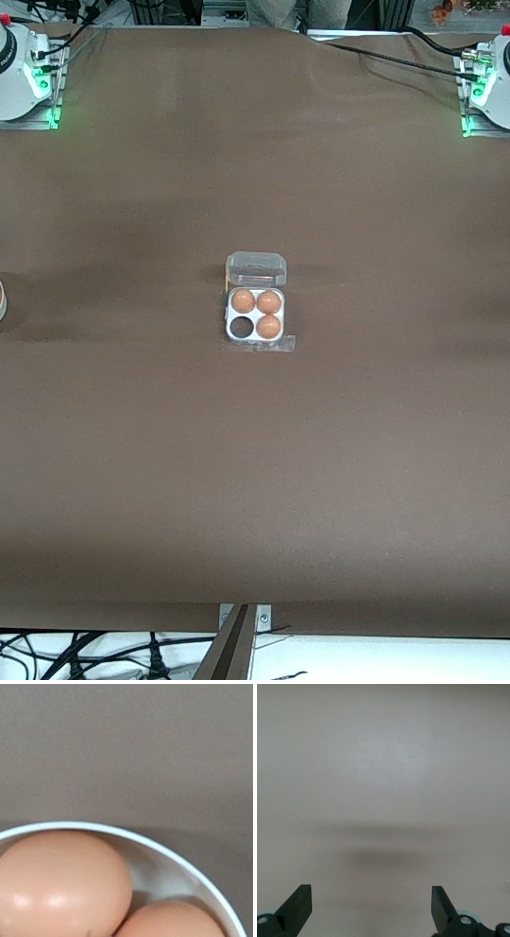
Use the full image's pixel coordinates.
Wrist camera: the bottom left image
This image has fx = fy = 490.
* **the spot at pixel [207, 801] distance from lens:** 190 millimetres.
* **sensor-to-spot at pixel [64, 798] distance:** 190 millimetres.
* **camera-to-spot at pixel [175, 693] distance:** 182 millimetres.
